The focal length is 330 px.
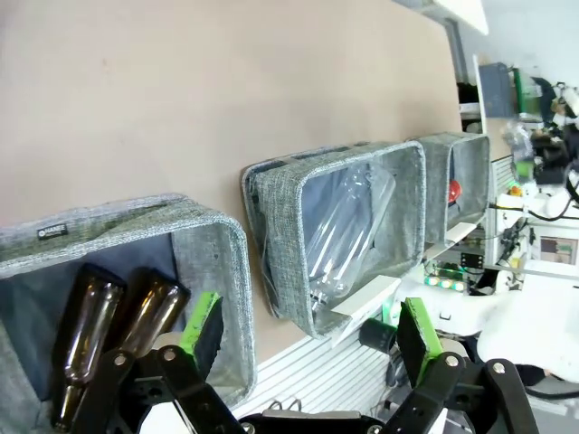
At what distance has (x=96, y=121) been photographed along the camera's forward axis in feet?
0.954

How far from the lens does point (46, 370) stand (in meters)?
0.264

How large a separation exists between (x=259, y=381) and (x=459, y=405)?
62.9 cm

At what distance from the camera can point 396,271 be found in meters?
0.546

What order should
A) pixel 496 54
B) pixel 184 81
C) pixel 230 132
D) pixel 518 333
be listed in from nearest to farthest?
pixel 184 81, pixel 230 132, pixel 518 333, pixel 496 54

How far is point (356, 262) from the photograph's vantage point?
22.03 inches

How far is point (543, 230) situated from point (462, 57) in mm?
1908

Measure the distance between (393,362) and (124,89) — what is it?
1.034m

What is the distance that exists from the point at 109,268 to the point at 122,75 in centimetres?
20.9

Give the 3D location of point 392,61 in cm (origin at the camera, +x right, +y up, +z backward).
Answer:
(21.1, 32.8, -59.5)

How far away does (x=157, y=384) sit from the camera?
0.092 metres

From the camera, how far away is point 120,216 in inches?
12.26

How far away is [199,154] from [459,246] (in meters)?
1.971

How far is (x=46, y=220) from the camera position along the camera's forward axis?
0.878 feet

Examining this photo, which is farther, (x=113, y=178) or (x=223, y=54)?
(x=223, y=54)

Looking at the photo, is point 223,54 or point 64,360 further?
point 223,54

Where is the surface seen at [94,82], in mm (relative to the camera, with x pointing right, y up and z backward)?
(-205, 147, -282)

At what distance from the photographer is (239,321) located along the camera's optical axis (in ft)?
1.047

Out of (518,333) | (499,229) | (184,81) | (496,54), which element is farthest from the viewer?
(496,54)

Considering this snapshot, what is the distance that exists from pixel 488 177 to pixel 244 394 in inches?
30.37

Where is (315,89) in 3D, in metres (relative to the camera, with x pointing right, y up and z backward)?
(0.040, 0.201, -0.473)

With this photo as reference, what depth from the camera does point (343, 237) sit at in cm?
53.3

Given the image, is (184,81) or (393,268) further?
(393,268)
